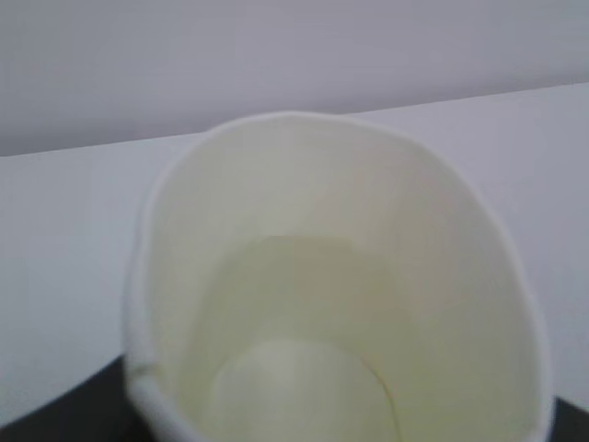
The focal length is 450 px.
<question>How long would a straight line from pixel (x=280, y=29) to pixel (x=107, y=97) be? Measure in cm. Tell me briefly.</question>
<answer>A string stretched from pixel (x=280, y=29) to pixel (x=107, y=97) would measure 14.1cm.</answer>
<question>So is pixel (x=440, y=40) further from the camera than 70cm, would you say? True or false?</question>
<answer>False</answer>
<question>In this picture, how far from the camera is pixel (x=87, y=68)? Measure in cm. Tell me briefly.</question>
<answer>From the lens, pixel (x=87, y=68) is about 32.9cm away.</answer>
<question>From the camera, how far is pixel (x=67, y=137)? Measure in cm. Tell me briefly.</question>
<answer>Pixel (x=67, y=137) is at a depth of 35.8cm.</answer>
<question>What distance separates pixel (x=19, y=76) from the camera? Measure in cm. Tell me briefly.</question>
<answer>Pixel (x=19, y=76) lies at roughly 32.1cm from the camera.</answer>
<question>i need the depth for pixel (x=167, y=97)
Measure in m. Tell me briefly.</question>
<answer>Pixel (x=167, y=97) lies at roughly 0.357m from the camera.</answer>
